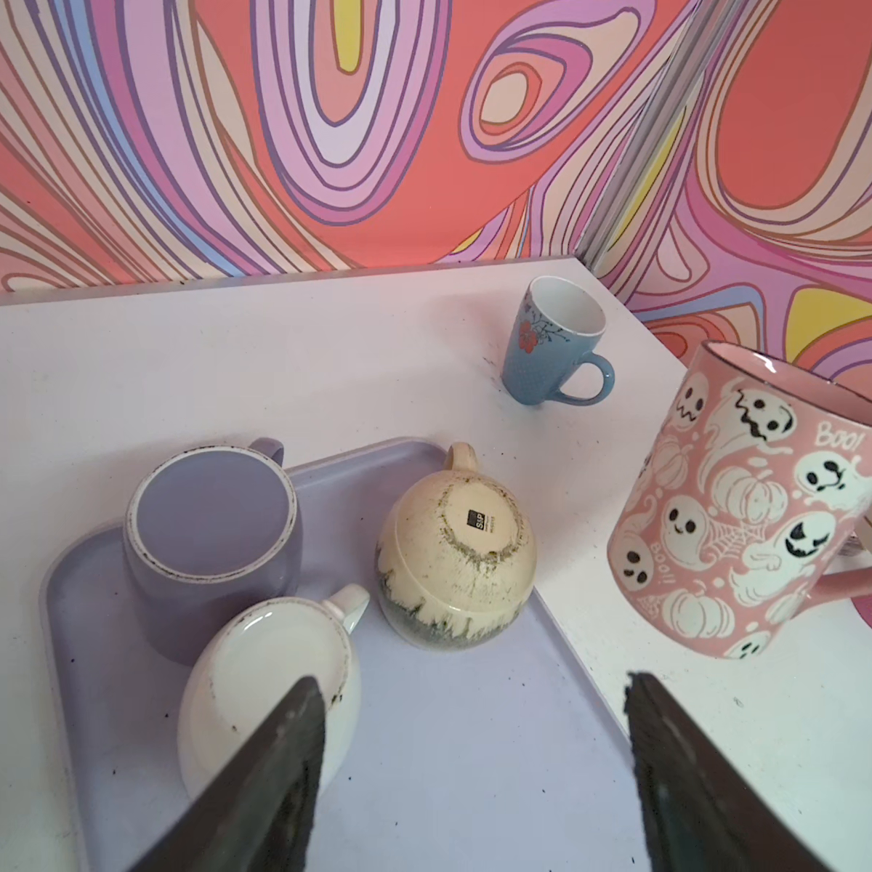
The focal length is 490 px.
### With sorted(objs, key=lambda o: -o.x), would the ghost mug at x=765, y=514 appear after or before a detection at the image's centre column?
Before

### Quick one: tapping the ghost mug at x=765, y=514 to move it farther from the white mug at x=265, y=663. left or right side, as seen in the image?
Left

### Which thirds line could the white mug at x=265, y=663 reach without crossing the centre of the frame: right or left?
Left

